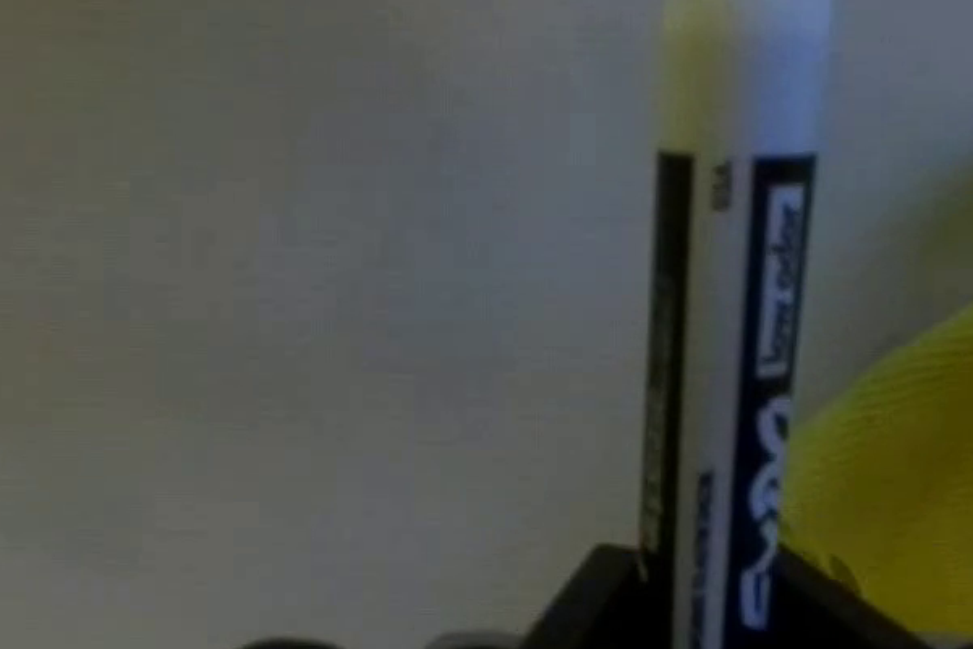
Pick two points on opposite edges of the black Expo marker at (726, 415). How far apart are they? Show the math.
Actual size ≈ 1.6 cm
Opposite edges: (645, 408), (789, 421)
Size in the image = sqrt((789 - 645)^2 + (421 - 408)^2) = 145 px
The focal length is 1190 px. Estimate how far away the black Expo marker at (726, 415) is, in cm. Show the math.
Distance = focal length * actual size / size in the image = 1190 * 1.6 / 145 = 13.1 cm
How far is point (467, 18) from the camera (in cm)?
20.1
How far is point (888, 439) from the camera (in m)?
0.214
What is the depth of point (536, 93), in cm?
20.9
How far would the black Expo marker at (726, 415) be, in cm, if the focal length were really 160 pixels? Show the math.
Distance = focal length * actual size / size in the image = 160 * 1.6 / 145 = 1.8 cm
